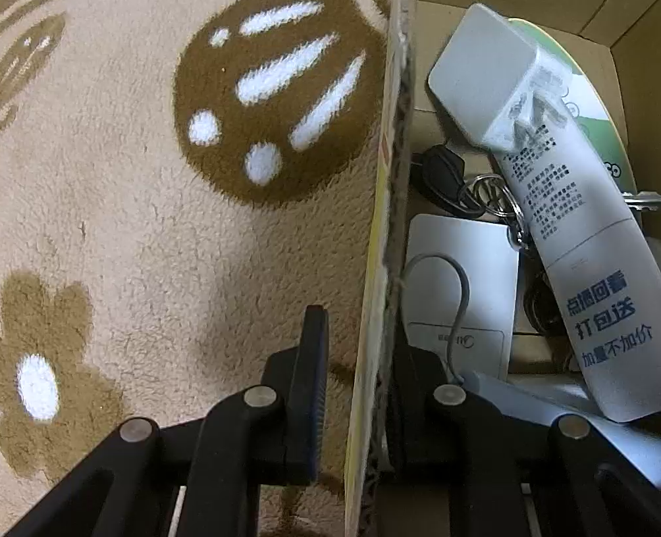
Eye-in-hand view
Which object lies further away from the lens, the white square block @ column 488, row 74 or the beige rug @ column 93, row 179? The beige rug is the farther one.
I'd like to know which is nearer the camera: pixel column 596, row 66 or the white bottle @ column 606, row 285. The white bottle @ column 606, row 285 is nearer.
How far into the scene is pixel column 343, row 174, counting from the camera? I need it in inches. 6.7 inches from the camera.
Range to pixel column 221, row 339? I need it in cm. It's roughly 16.7 centimetres from the lens.
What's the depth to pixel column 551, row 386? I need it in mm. Pixel column 551, row 386 sits about 137 millimetres away.
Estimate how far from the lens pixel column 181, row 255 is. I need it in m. About 0.171 metres from the camera.
